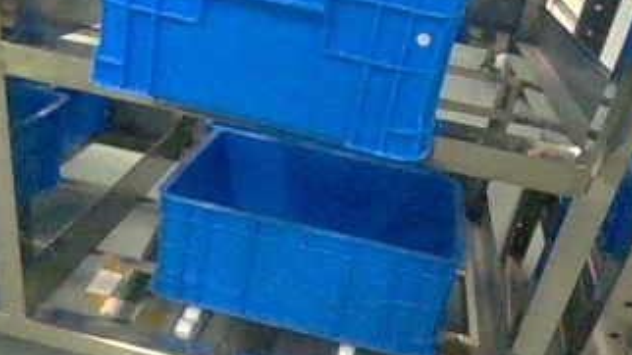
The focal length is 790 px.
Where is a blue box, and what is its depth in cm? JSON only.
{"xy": [326, 244], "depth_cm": 105.0}
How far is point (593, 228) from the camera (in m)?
0.81
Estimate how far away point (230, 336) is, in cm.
120.3
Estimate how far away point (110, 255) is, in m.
1.33
